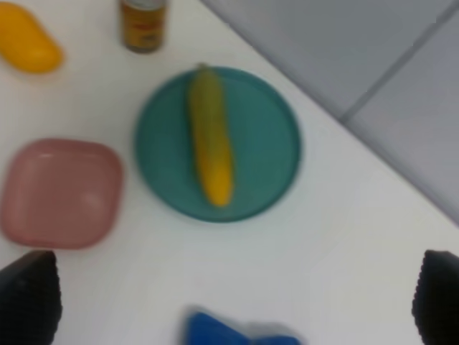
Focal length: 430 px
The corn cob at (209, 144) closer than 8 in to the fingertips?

Nope

